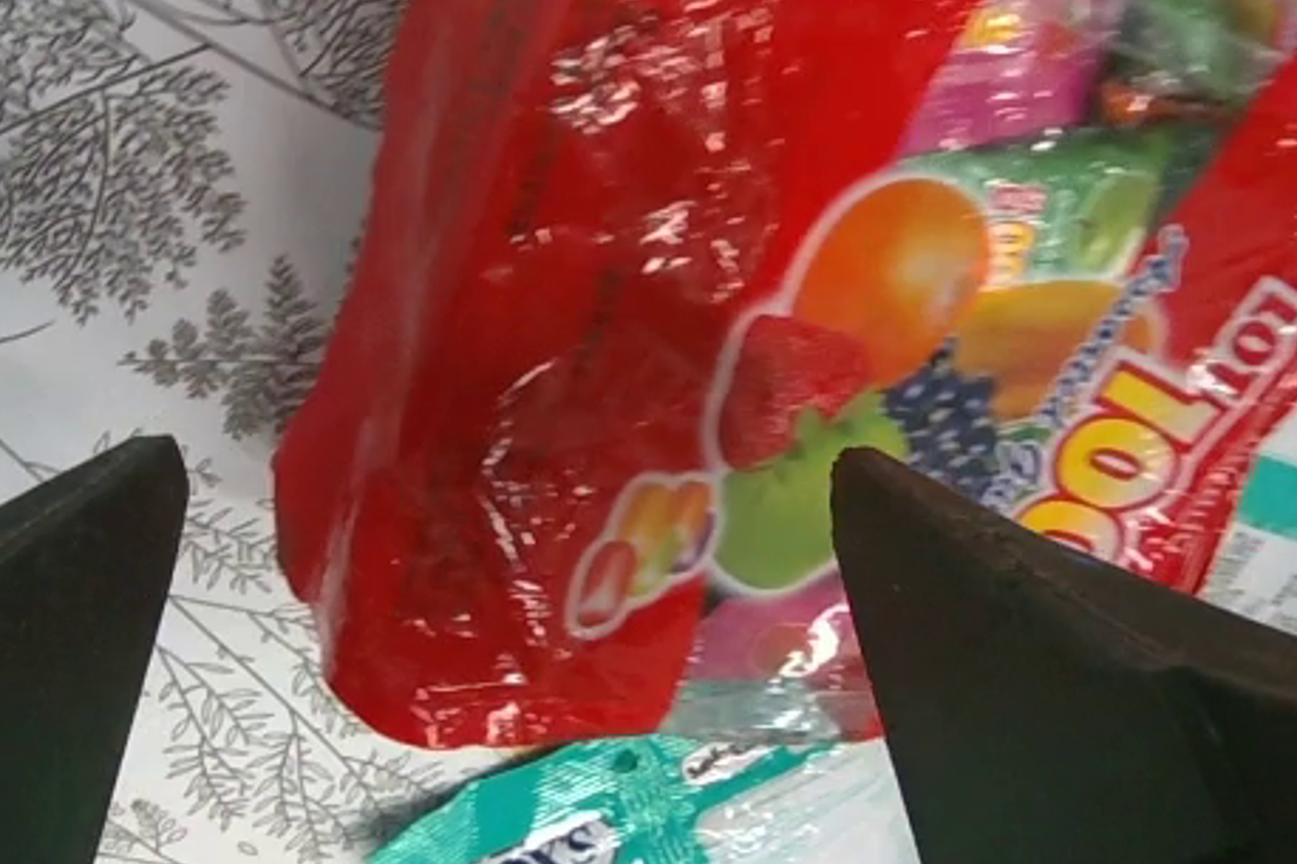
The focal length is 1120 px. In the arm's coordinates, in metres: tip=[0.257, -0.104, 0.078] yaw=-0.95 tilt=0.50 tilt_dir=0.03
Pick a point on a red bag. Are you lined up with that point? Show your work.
Red bag: pixel (669, 267)
Going straight down, the gripper lands at: (498, 461)
Offset right in the image ~ 0.023 m
Offset up in the image ~ 0.027 m
Image right, in the arm's axes = (cos(yaw), sin(yaw)) = (cos(-0.95), sin(-0.95)) = (0.582, -0.813)
Image up, in the arm's axes = (-sin(yaw), cos(yaw)) = (0.813, 0.582)
Move = offset right * image right + offset up * image up = 0.023 * (0.582, -0.813) + 0.027 * (0.813, 0.582) = (0.035, -0.003) m
New position = tip + move = (0.257, -0.104) + (0.035, -0.003) = (0.292, -0.107) m
Distance to move = sqrt(0.035**2 + (-0.003)**2) = 0.035 m
Lined up (within 0.02 m)? 0.035 >= 0.02, so no
